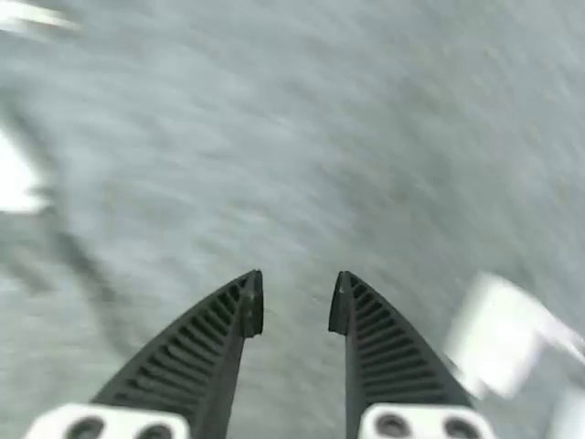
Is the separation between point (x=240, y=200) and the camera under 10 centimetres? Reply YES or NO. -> NO.
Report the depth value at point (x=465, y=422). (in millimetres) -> Roughly 75 millimetres.
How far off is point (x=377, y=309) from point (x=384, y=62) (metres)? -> Roughly 0.152 metres.
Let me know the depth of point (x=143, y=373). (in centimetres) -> Roughly 8.6 centimetres.
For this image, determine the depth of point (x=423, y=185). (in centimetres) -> Roughly 22.0 centimetres.
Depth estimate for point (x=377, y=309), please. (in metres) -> Roughly 0.109 metres.
